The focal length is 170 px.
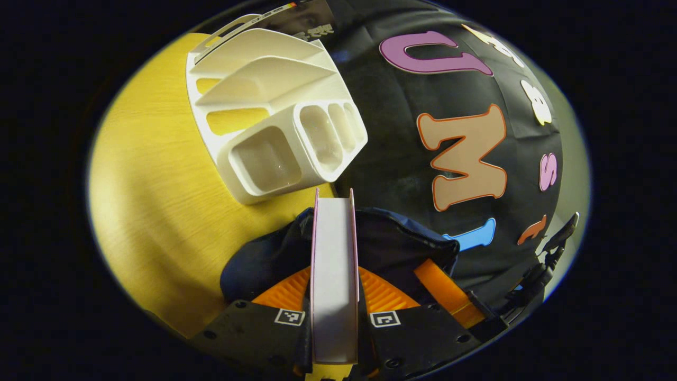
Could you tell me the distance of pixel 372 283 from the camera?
0.099 metres

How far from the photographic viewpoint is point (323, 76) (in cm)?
27.6

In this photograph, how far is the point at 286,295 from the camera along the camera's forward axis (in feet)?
0.272

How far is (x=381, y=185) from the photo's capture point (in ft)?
1.638

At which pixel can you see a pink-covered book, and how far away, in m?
(334, 233), 0.117 m

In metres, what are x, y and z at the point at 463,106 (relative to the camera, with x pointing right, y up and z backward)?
(0.336, 0.262, -0.300)

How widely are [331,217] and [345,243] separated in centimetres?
2.6

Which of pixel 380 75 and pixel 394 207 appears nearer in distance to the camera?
pixel 380 75

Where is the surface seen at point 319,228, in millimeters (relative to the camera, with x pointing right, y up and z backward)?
(-14, -30, -120)

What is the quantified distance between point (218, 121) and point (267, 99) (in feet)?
0.497

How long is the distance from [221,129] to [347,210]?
221 mm

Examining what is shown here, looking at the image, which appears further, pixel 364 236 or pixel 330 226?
pixel 364 236

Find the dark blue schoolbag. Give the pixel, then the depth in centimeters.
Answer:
(402, 246), 16.9 centimeters

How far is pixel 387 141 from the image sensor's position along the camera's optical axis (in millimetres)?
435

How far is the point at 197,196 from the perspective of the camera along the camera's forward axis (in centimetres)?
13.9

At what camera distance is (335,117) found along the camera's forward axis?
0.243 metres

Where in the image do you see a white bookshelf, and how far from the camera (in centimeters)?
[275, 116], 13.5 centimeters

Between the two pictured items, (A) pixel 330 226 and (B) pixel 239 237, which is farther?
(B) pixel 239 237

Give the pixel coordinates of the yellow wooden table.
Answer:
(153, 201)

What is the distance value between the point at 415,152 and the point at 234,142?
16.90 inches

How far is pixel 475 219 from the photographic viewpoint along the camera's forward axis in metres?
0.453
